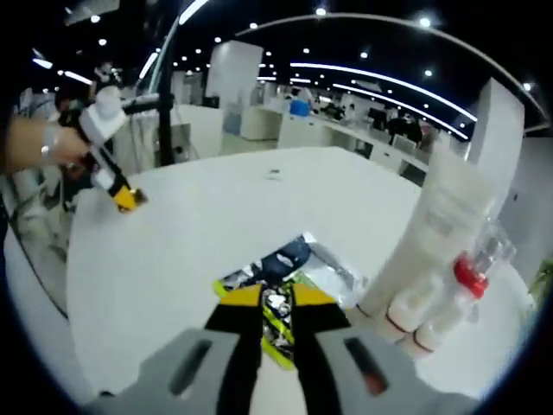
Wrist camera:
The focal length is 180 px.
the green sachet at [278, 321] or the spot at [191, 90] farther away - the spot at [191, 90]
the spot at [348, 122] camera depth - 391.6 cm
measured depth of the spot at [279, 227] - 28.1 cm
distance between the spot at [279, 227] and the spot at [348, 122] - 455.6 cm
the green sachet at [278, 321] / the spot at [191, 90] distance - 523.8 cm
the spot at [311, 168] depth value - 55.0 cm
